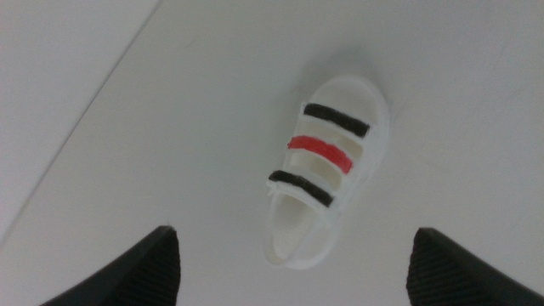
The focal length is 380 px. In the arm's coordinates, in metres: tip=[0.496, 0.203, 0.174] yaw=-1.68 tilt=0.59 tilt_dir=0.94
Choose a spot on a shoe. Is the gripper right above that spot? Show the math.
Shoe: at (325, 171)
Where the gripper would land: (397, 190)
Offset right in the picture: about -0.034 m
Offset up in the picture: about 0.012 m
Picture right, in the arm's axes = (cos(yaw), sin(yaw)) = (cos(-1.68), sin(-1.68)) = (-0.109, -0.994)
Picture up, in the arm's axes = (-sin(yaw), cos(yaw)) = (0.994, -0.109)
Move = offset right * picture right + offset up * picture up = -0.034 * (-0.109, -0.994) + 0.012 * (0.994, -0.109) = (0.016, 0.032) m
Target = tip + move = (0.496, 0.203) + (0.016, 0.032) = (0.512, 0.235) m
Distance to move = sqrt(0.016^2 + 0.032^2) = 0.036 m
Lined up (within 0.02 m)? 0.036 >= 0.02, so no
